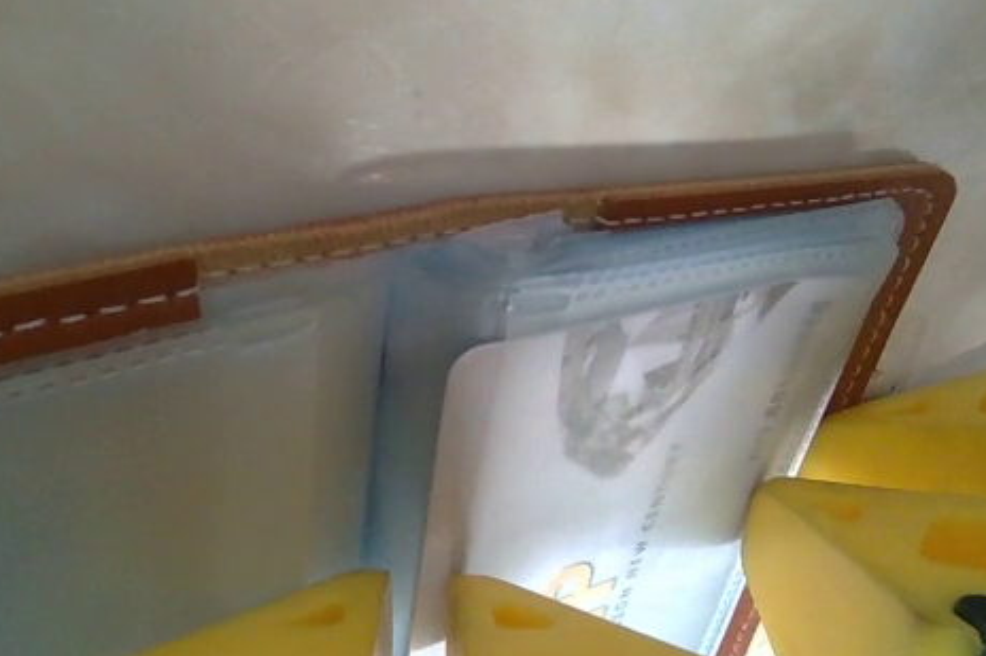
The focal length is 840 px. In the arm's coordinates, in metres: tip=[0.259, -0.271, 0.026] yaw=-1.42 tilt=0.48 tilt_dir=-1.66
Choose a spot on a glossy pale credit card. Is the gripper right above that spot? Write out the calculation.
Glossy pale credit card: pixel (640, 432)
Going straight down, the gripper lands at: (420, 613)
Gap right in the image ~ 0.027 m
Gap up in the image ~ 0.018 m
Image right, in the arm's axes = (cos(yaw), sin(yaw)) = (cos(-1.42), sin(-1.42)) = (0.150, -0.989)
Image up, in the arm's axes = (-sin(yaw), cos(yaw)) = (0.989, 0.150)
Move = gap right * image right + gap up * image up = 0.027 * (0.150, -0.989) + 0.018 * (0.989, 0.150) = (0.022, -0.024) m
New position = tip + move = (0.259, -0.271) + (0.022, -0.024) = (0.281, -0.295) m
Length of the move = sqrt(0.022**2 + (-0.024)**2) = 0.033 m
Lined up (within 0.02 m)? 0.033 >= 0.02, so no
